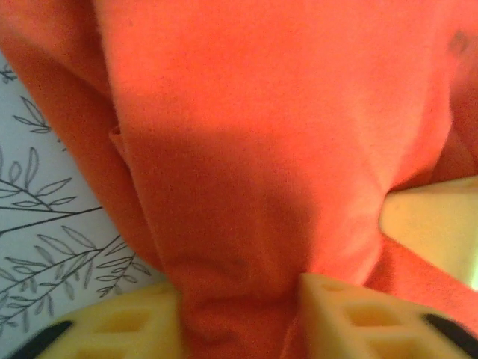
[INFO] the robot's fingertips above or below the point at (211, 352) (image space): above
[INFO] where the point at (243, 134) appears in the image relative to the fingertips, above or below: above
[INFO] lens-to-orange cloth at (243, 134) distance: 7.4 cm
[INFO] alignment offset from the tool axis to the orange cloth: 0.1 cm left; 5.0 cm up
